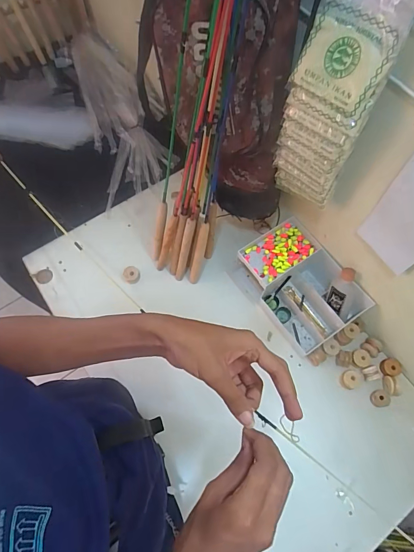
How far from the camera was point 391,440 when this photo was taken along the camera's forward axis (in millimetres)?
623

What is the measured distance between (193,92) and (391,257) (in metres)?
0.369

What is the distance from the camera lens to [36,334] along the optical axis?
0.377 metres

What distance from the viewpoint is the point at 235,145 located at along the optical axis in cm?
50.7

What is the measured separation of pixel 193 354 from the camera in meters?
0.332

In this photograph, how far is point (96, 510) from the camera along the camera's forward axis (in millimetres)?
345

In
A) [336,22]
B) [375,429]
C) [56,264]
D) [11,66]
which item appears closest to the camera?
[336,22]

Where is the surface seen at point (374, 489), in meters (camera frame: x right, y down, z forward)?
(0.287, 0.364, 0.588)

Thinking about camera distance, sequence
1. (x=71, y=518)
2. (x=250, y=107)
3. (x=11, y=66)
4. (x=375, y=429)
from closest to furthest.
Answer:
1. (x=71, y=518)
2. (x=250, y=107)
3. (x=375, y=429)
4. (x=11, y=66)

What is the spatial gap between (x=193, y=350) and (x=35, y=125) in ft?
2.677

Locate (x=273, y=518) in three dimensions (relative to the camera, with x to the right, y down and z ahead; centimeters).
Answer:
(5.5, 20.1, 28.8)

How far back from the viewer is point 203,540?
289 millimetres

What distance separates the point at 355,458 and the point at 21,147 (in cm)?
100.4

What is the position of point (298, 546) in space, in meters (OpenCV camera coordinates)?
(0.149, 0.437, 0.561)

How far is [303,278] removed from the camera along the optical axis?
0.732 meters

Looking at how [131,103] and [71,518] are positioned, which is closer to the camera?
[71,518]

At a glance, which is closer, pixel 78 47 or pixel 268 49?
pixel 268 49

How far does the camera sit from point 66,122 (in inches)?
34.25

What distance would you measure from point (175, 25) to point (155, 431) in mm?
583

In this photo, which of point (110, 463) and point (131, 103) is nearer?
point (110, 463)

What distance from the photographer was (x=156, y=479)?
0.463 m

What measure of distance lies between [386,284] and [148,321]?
41.8cm

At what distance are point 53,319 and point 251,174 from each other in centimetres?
36.9
